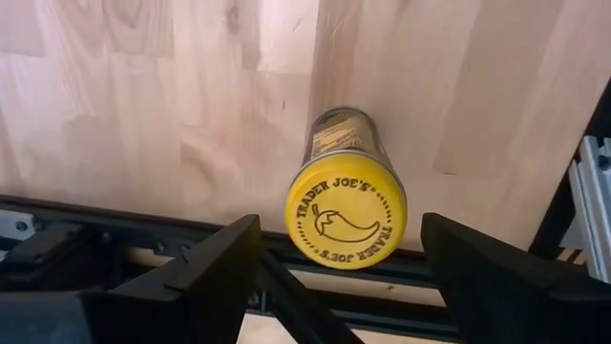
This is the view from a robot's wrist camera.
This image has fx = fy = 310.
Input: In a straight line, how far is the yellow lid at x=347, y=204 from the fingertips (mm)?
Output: 14 mm.
